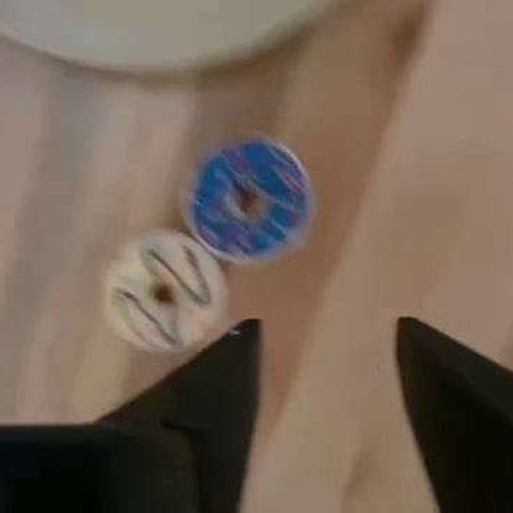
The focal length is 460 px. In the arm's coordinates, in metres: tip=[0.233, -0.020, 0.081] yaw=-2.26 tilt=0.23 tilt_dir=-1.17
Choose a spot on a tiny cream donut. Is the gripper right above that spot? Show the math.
Tiny cream donut: at (166, 287)
Where the gripper would land: (293, 275)
Offset right in the picture ≈ -0.054 m
Offset up in the picture ≈ -0.004 m
Picture right, in the arm's axes = (cos(yaw), sin(yaw)) = (cos(-2.26), sin(-2.26)) = (-0.636, -0.772)
Picture up, in the arm's axes = (-sin(yaw), cos(yaw)) = (0.772, -0.636)
Move = offset right · picture right + offset up · picture up = -0.054 · (-0.636, -0.772) + (-0.004) · (0.772, -0.636) = (0.031, 0.044) m
New position = tip + move = (0.233, -0.020) + (0.031, 0.044) = (0.264, 0.024) m
Length of the move = √(0.031² + 0.044²) = 0.054 m
Lined up (within 0.02 m)? 0.054 ≥ 0.02, so no
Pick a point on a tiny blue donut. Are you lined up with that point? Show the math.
Tiny blue donut: at (248, 208)
Where the gripper would land: (293, 275)
Offset right in the picture ≈ -0.019 m
Offset up in the picture ≈ 0.029 m
Picture right, in the arm's axes = (cos(yaw), sin(yaw)) = (cos(-2.26), sin(-2.26)) = (-0.636, -0.772)
Picture up, in the arm's axes = (-sin(yaw), cos(yaw)) = (0.772, -0.636)
Move = offset right · picture right + offset up · picture up = -0.019 · (-0.636, -0.772) + 0.029 · (0.772, -0.636) = (0.034, -0.004) m
New position = tip + move = (0.233, -0.020) + (0.034, -0.004) = (0.267, -0.024) m
Length of the move = √(0.034² + (-0.004)²) = 0.034 m
Lined up (within 0.02 m)? 0.034 ≥ 0.02, so no
